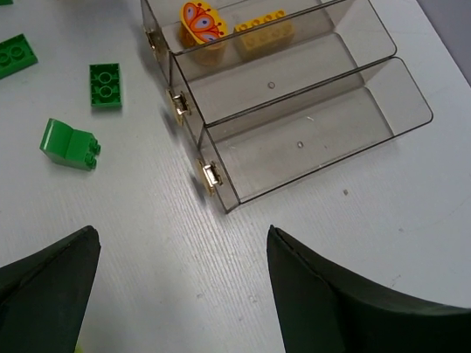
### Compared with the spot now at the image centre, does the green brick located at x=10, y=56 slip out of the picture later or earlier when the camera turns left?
Later.

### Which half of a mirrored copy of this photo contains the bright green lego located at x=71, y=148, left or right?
Right.

